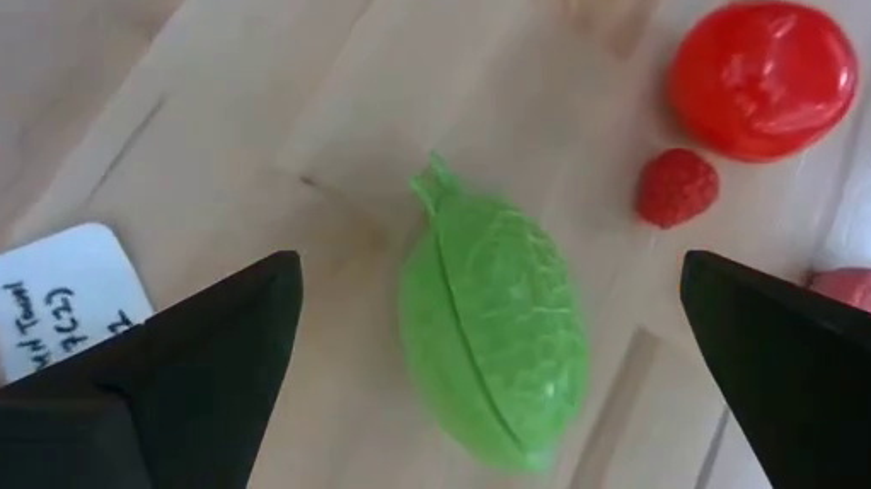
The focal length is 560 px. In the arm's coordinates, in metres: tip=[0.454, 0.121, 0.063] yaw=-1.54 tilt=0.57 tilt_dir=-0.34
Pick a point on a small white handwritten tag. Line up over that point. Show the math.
Small white handwritten tag: pixel (62, 292)
Spot straight below the gripper: (476, 274)
Gap right in the image ≈ -0.103 m
Gap up in the image ≈ -0.006 m
Image right, in the arm's axes = (cos(yaw), sin(yaw)) = (cos(-1.54), sin(-1.54)) = (0.031, -1.000)
Image up, in the arm's axes = (-sin(yaw), cos(yaw)) = (1.000, 0.031)
Move = gap right × image right + gap up × image up = -0.103 × (0.031, -1.000) + (-0.006) × (1.000, 0.031) = (-0.009, 0.103) m
Goal = tip + move = (0.454, 0.121) + (-0.009, 0.103) = (0.445, 0.224) m
Length of the move = √((-0.009)² + 0.103²) = 0.103 m
Lined up before moving (within 0.02 m)? 0.103 ≥ 0.02, so no
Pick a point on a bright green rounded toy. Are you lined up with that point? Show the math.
Bright green rounded toy: pixel (495, 343)
Spot straight below the gripper: (476, 274)
Gap right in the image ≈ 0.004 m
Gap up in the image ≈ -0.015 m
Image right, in the arm's axes = (cos(yaw), sin(yaw)) = (cos(-1.54), sin(-1.54)) = (0.031, -1.000)
Image up, in the arm's axes = (-sin(yaw), cos(yaw)) = (1.000, 0.031)
Move = gap right × image right + gap up × image up = 0.004 × (0.031, -1.000) + (-0.015) × (1.000, 0.031) = (-0.015, -0.004) m
Goal = tip + move = (0.454, 0.121) + (-0.015, -0.004) = (0.439, 0.117) m
Length of the move = √((-0.015)² + (-0.004)²) = 0.016 m
Lined up (within 0.02 m)? 0.016 < 0.02, so yes
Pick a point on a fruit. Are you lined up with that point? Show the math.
Fruit: pixel (762, 69)
Spot straight below the gripper: (476, 274)
Gap right in the image ≈ 0.091 m
Gap up in the image ≈ 0.062 m
Image right, in the arm's axes = (cos(yaw), sin(yaw)) = (cos(-1.54), sin(-1.54)) = (0.031, -1.000)
Image up, in the arm's axes = (-sin(yaw), cos(yaw)) = (1.000, 0.031)
Move = gap right × image right + gap up × image up = 0.091 × (0.031, -1.000) + 0.062 × (1.000, 0.031) = (0.065, -0.089) m
Goal = tip + move = (0.454, 0.121) + (0.065, -0.089) = (0.519, 0.032) m
Length of the move = √(0.065² + (-0.089)²) = 0.110 m
Lined up (within 0.02 m)? 0.110 ≥ 0.02, so no
